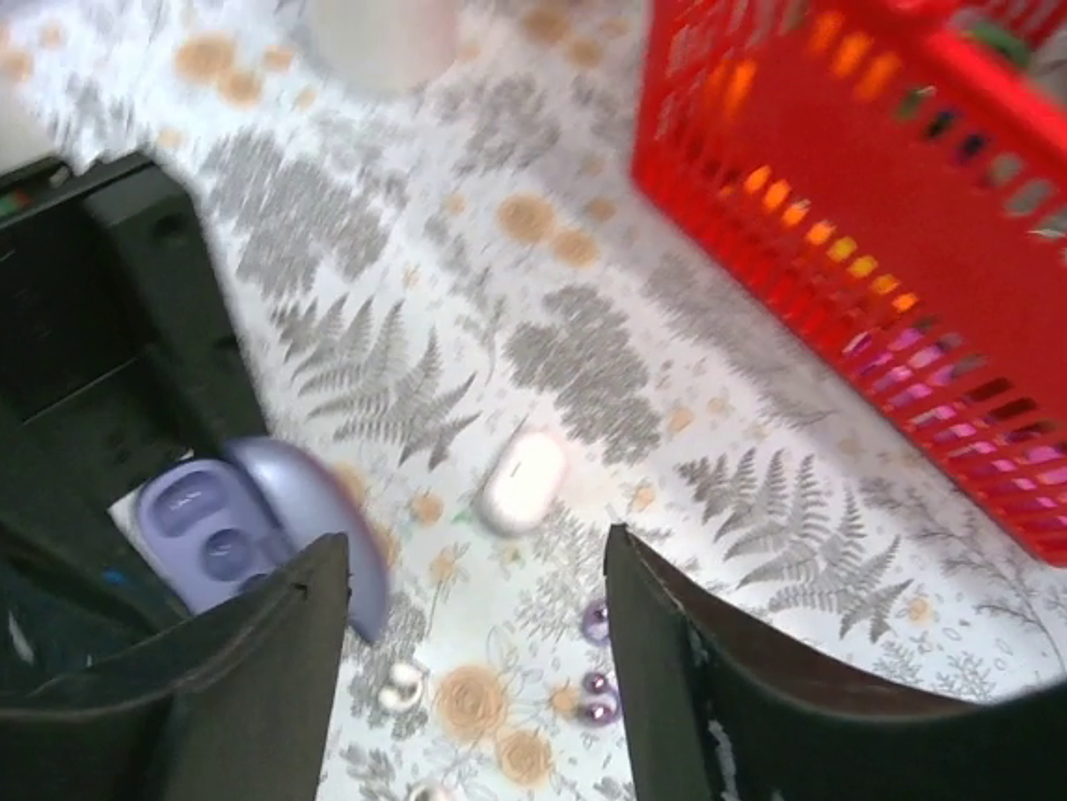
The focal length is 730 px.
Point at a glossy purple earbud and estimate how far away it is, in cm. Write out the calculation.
Position in the image: (602, 706)
Opposite edges: (599, 673), (599, 725)
Size in the image = 725 - 673 = 52 px
True size ~ 2.9 cm
Depth = focal length * true size / size in the image = 730 * 2.9 / 52 = 40.7 cm
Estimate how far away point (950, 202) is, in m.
0.325
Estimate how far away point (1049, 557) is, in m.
0.435
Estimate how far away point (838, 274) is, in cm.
41.8
